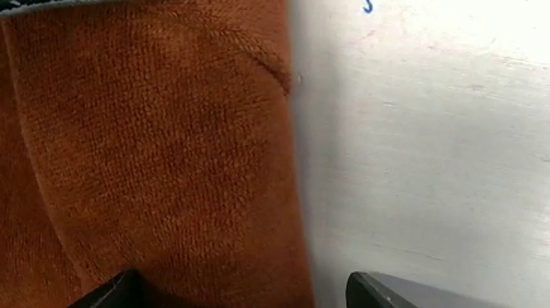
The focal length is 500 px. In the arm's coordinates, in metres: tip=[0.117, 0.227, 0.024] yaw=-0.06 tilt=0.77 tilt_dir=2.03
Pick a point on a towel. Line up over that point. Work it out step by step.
Towel: at (37, 154)
Where the gripper would land: (243, 284)
Offset right in the image: about -0.049 m
Offset up in the image: about 0.039 m
Image right, in the arm's axes = (cos(yaw), sin(yaw)) = (cos(-0.06), sin(-0.06)) = (0.998, -0.060)
Image up, in the arm's axes = (-sin(yaw), cos(yaw)) = (0.060, 0.998)
Move = offset right * image right + offset up * image up = -0.049 * (0.998, -0.060) + 0.039 * (0.060, 0.998) = (-0.047, 0.042) m
Target = tip + move = (0.117, 0.227) + (-0.047, 0.042) = (0.070, 0.269) m
Length of the move = sqrt((-0.047)^2 + 0.042^2) = 0.063 m
Lined up to begin with (within 0.02 m)? 0.063 >= 0.02, so no
